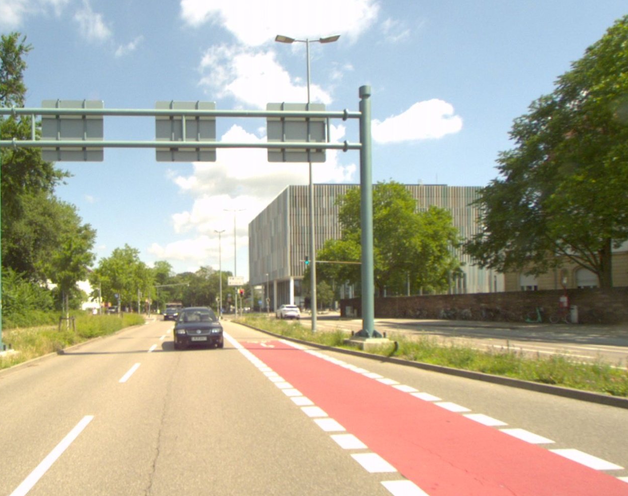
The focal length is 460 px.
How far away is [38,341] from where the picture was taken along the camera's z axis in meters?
12.7

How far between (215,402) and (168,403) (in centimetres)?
81

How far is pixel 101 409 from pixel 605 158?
94.1ft

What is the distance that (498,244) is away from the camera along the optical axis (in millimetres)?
36829

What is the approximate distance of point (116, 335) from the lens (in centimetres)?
2366

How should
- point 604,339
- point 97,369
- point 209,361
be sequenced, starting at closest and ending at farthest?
point 97,369, point 209,361, point 604,339

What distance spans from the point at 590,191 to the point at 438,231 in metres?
25.8

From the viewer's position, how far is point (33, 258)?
3059 cm

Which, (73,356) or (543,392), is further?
(73,356)

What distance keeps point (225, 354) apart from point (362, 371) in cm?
539

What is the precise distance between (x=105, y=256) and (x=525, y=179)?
60.8 meters

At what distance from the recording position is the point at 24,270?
33.3 m

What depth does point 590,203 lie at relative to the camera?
28.7m

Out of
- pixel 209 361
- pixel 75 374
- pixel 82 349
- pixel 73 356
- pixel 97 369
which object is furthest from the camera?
pixel 82 349

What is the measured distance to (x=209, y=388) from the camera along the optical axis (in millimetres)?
8616

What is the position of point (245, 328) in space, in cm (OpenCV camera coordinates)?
(-449, 501, 2871)

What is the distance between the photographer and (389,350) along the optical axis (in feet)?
39.9

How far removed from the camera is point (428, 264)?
56307mm

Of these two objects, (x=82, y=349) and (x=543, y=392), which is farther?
(x=82, y=349)

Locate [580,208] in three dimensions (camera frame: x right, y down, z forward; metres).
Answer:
(12.60, -1.71, 28.55)

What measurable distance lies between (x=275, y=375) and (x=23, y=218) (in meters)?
23.8

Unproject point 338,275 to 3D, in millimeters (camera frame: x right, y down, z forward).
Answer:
(2037, 3187, 53763)
